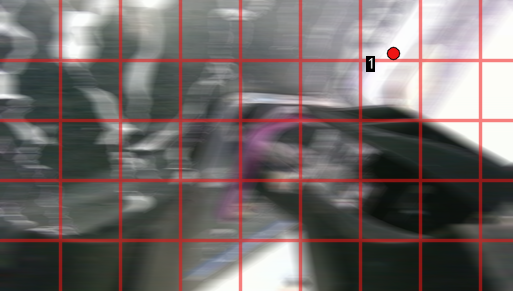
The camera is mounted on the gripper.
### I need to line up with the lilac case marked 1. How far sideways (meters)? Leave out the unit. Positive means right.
+0.15

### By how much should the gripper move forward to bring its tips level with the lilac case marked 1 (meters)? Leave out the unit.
0.17

